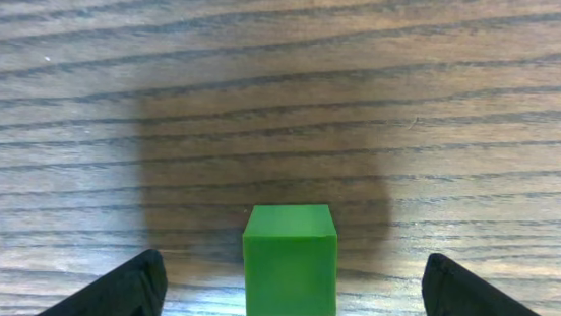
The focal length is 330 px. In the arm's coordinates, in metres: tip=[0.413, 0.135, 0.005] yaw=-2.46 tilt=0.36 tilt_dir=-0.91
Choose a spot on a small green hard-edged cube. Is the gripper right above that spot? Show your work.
Small green hard-edged cube: at (290, 234)
Spot straight below the gripper: (293, 270)
Error right in the image ≈ -0.001 m
Error up in the image ≈ 0.013 m
Image right, in the arm's axes = (cos(yaw), sin(yaw)) = (cos(-2.46), sin(-2.46)) = (-0.777, -0.630)
Image up, in the arm's axes = (-sin(yaw), cos(yaw)) = (0.630, -0.777)
Move = error right · image right + error up · image up = -0.001 · (-0.777, -0.630) + 0.013 · (0.630, -0.777) = (0.009, -0.009) m
Target = tip + move = (0.413, 0.135) + (0.009, -0.009) = (0.422, 0.126) m
Length of the move = √(0.009² + (-0.009)²) = 0.013 m
Lined up (within 0.02 m)? 0.013 < 0.02, so yes
